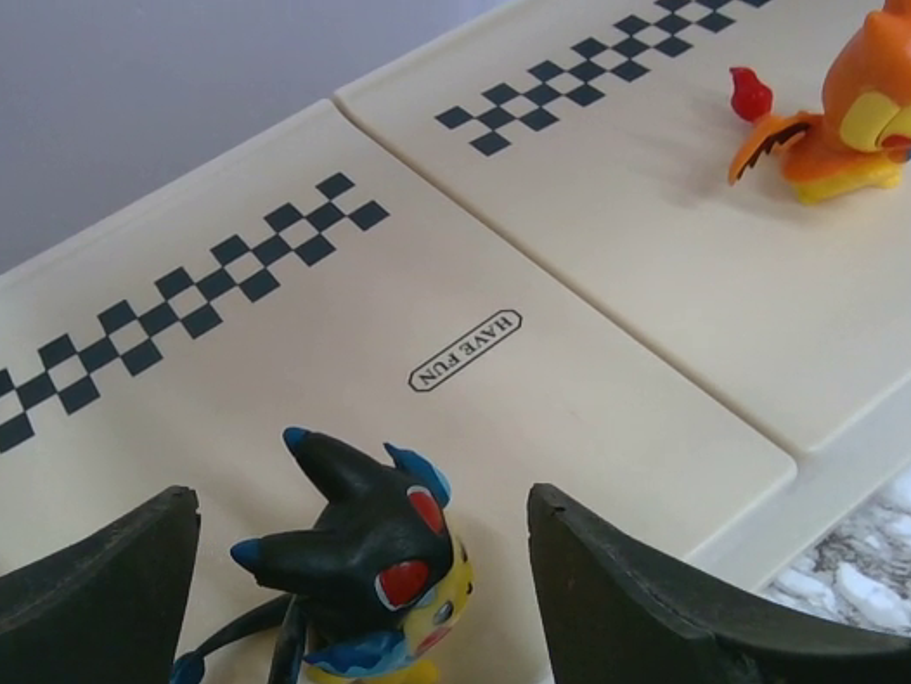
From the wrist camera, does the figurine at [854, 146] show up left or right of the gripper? Right.
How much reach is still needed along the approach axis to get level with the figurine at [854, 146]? About 101 millimetres.
